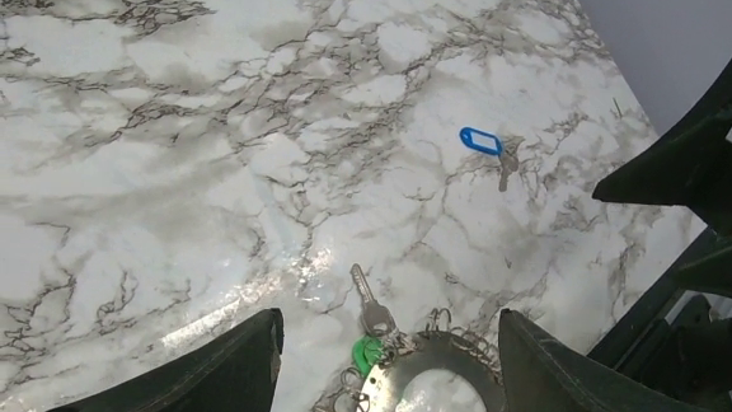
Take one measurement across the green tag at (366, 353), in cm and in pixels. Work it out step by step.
Real size ~ 2.2 cm
Edges: (356, 364), (379, 341)
Size in the image = sqrt((379 - 356)**2 + (364 - 341)**2) = 33 px
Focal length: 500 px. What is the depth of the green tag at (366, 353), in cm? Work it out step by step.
Depth = focal length * real size / size in the image = 500 * 2.2 / 33 = 33.3 cm
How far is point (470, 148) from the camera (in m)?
0.461
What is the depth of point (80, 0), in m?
0.304
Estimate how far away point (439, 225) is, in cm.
40.5
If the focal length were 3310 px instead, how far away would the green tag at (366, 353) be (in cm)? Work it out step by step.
Depth = focal length * real size / size in the image = 3310 * 2.2 / 33 = 220.7 cm
